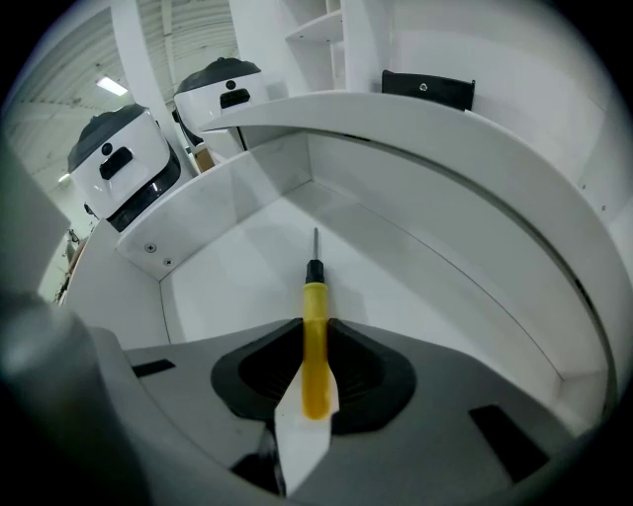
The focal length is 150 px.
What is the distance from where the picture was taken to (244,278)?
132mm

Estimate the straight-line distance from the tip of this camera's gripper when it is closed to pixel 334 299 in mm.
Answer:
25

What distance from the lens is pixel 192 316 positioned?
0.111 metres

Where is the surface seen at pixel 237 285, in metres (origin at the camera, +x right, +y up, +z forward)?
(-0.076, -0.033, 0.128)

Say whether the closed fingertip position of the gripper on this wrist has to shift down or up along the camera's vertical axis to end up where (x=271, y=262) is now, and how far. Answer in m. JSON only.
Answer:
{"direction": "up", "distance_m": 0.041}

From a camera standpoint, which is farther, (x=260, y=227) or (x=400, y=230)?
(x=260, y=227)

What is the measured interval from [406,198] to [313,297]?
12.3cm

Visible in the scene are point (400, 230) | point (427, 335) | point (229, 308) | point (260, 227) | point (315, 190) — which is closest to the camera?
point (427, 335)

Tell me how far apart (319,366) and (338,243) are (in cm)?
10.7

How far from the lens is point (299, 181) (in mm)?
209

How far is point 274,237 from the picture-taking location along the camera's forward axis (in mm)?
157

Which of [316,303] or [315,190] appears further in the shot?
[315,190]

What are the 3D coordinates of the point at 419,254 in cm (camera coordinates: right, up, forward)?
(9.7, -0.4, 12.7)

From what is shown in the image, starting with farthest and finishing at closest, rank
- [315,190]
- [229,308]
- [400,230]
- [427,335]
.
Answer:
[315,190] → [400,230] → [229,308] → [427,335]

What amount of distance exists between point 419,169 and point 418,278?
9.3 cm

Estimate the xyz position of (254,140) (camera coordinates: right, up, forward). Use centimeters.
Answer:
(-7.9, 13.5, 15.2)

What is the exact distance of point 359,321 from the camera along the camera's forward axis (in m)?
0.103

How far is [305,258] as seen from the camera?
139mm

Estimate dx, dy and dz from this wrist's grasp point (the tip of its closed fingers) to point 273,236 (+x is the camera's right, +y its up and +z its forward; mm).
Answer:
(-42, 68, 52)

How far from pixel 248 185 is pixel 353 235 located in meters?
0.141

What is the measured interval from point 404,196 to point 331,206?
0.083 metres

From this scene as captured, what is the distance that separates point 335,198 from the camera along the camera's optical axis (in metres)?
0.186

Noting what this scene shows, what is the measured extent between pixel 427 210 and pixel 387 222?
0.045 m

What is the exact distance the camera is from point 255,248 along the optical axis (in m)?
0.151

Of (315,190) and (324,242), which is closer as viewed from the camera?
(324,242)

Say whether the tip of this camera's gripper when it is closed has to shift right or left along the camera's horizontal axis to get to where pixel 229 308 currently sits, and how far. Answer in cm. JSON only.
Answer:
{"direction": "left", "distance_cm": 7.1}

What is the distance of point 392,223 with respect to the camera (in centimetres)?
15.3
